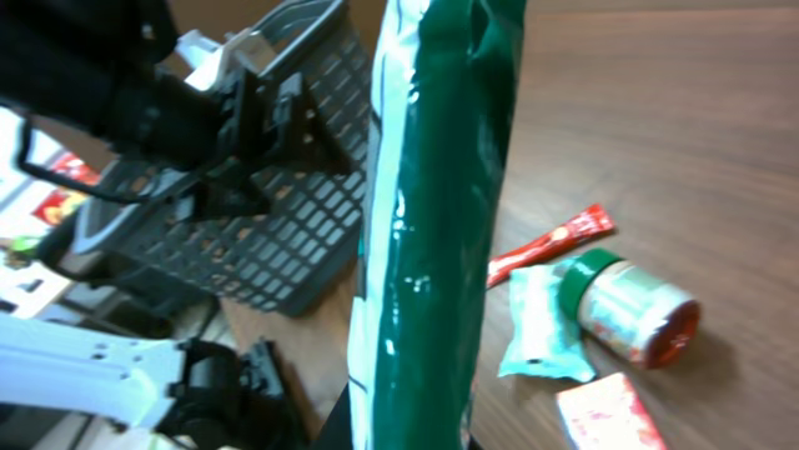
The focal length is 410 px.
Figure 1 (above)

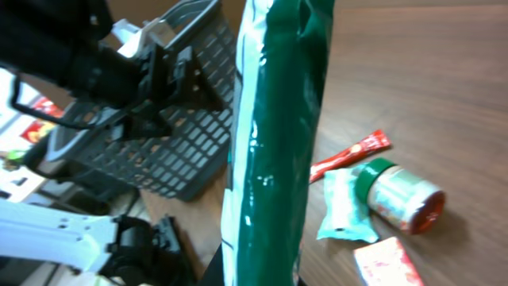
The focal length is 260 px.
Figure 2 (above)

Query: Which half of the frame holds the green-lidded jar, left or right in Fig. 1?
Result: right
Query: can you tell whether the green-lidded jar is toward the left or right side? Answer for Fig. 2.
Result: right
